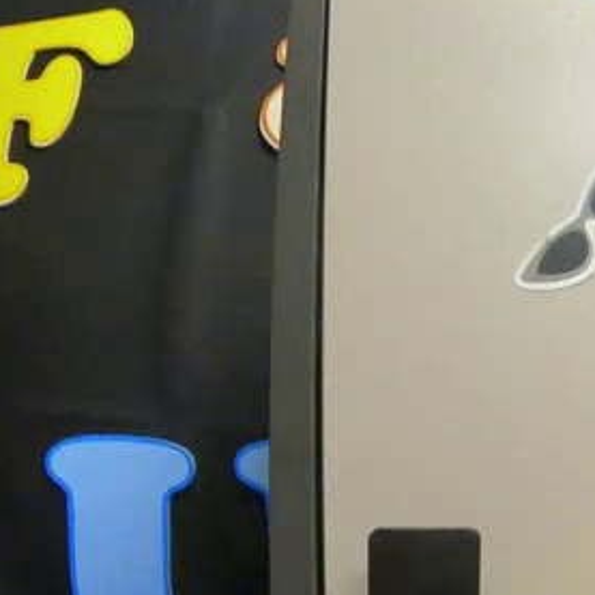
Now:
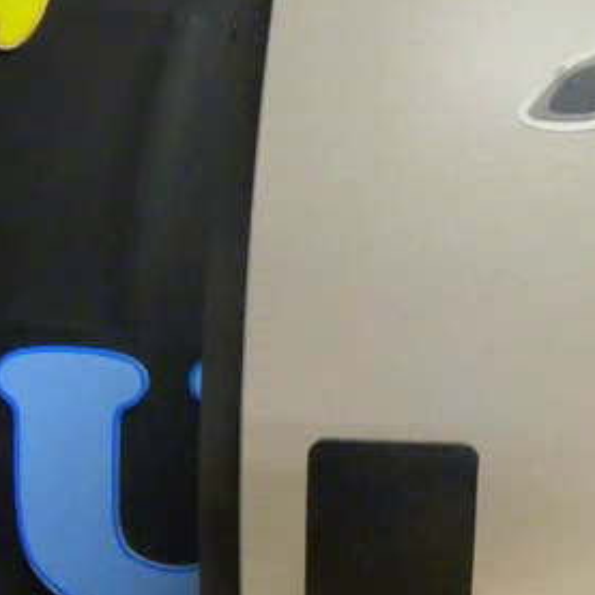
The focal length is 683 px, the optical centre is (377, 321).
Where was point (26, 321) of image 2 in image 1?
[76, 410]
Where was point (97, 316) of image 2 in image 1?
[143, 406]
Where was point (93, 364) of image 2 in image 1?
[142, 451]
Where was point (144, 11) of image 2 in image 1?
[172, 107]
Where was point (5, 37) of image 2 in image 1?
[39, 134]
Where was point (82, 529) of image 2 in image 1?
out of view
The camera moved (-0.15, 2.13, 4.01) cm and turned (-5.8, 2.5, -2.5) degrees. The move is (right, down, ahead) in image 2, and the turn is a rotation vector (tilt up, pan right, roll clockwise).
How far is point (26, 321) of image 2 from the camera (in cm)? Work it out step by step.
Match in image 1: (76, 410)
Lens distortion: too large to triangulate
Depth by eye ≈ 59.3 cm
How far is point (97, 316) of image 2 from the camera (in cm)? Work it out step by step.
Match in image 1: (143, 406)
Lens distortion: too large to triangulate
Depth by eye ≈ 59.7 cm
